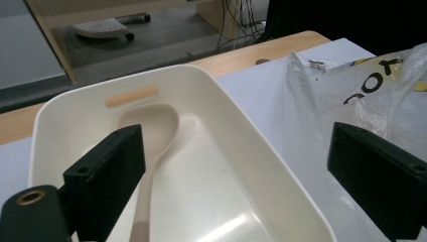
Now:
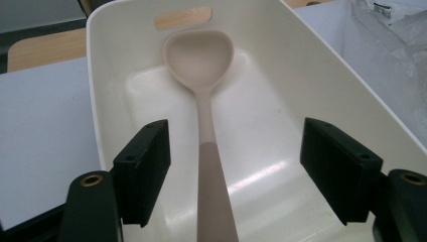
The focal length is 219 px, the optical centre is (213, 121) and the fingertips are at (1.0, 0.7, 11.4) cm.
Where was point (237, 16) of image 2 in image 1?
[181, 89]
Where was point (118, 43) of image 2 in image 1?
[70, 125]
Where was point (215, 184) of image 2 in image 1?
out of view
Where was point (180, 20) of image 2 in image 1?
[130, 97]
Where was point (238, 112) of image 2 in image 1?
[186, 176]
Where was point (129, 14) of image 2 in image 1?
[80, 100]
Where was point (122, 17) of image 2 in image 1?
[73, 103]
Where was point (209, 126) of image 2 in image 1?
[146, 203]
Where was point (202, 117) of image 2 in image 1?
[142, 192]
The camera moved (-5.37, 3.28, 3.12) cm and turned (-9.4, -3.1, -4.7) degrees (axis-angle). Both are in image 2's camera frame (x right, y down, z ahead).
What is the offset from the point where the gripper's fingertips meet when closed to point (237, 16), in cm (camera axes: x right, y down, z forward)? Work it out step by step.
In image 1: (181, 89)
Lens distortion: small
Corrected for the turn = (181, 89) rotated by (9.4, 3.1, 4.7) degrees = (196, 49)
Disparity in x = 196 - 237 = -41 px
Pixels from centre = 196 - 213 = -17 px
Depth = (focal length * move right - pixels from centre * move ahead) / disparity = (219 * (-5.37) - (-17) * 3.12) / (-41) = (-1176.03 - (-53.04)) / (-41) = -1122.99 / (-41) = 27.4 cm
Right of the camera = (x - centre x) * depth / focal length = (237 - 213) * 27.4 / 219 = 3.0 cm
Down from the camera = (y - centre y) * depth / focal length = (16 - 121) * 27.4 / 219 = -13.1 cm
Offset = (right, down, depth) - fingertips = (3.0, -13.1, 27.4) - (1.0, 0.7, 11.4) = (2.0, -13.8, 16.0) cm
Is that point where the fingertips would close? no
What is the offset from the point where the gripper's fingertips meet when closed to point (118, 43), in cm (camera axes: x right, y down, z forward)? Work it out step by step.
In image 1: (70, 125)
Lens distortion: small
Corrected for the turn = (70, 125) rotated by (9.4, 3.1, 4.7) degrees = (86, 78)
Disparity in y = 78 - 43 = 35 px
Pixels from centre = 78 - 121 = -43 px
Depth = (focal length * move down - pixels from centre * move ahead) / disparity = (219 * 3.28 - (-43) * 3.12) / 35 = (718.32 - (-134.16)) / 35 = 852.48 / 35 = 24.4 cm
Right of the camera ~ -10.7 cm
Down from the camera ~ -8.6 cm
Offset = (right, down, depth) - fingertips = (-10.7, -8.6, 24.4) - (1.0, 0.7, 11.4) = (-11.7, -9.3, 13.0) cm
Is that point where the fingertips would close? no
